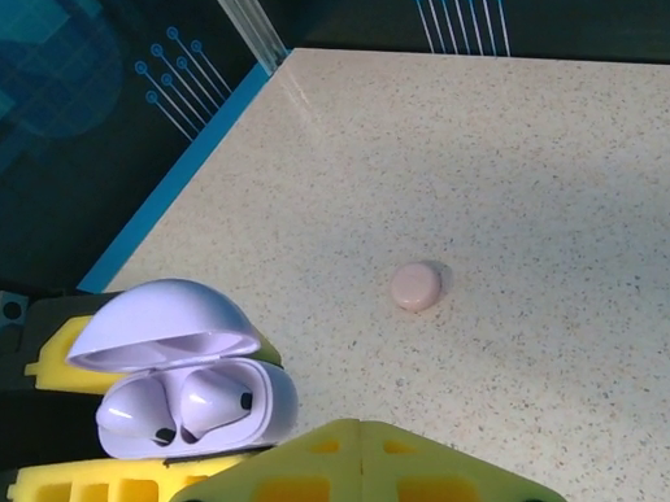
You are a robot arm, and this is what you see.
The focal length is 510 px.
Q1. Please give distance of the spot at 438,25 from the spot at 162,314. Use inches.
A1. 25.3 inches.

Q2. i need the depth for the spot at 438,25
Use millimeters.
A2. 652 millimeters.

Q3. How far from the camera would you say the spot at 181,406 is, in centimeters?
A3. 11.5 centimeters.

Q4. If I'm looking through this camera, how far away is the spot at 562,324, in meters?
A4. 0.418 meters.

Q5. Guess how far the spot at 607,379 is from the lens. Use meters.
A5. 0.381 meters.

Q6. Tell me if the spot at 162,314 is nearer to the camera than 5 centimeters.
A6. No.

